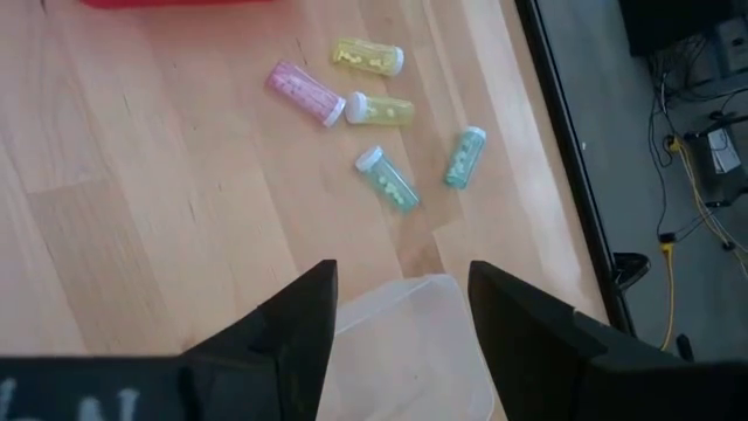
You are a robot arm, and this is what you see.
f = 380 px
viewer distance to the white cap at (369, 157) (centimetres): 32.0
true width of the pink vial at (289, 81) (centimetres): 2.5
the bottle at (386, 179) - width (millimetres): 25
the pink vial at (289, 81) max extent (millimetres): 62
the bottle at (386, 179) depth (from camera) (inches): 13.0
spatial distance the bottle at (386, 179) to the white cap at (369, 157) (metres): 0.025
